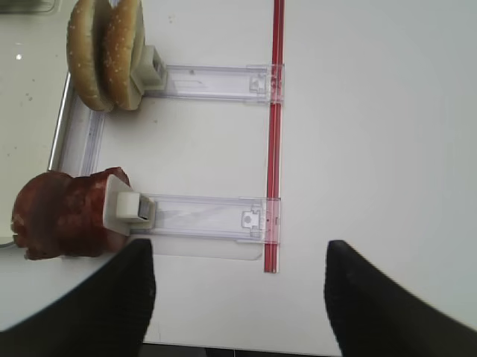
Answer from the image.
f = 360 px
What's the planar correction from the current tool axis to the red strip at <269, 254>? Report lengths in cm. 2.5 centimeters to the right and 10.1 centimeters down
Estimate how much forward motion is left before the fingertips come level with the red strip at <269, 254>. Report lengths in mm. 151 millimeters
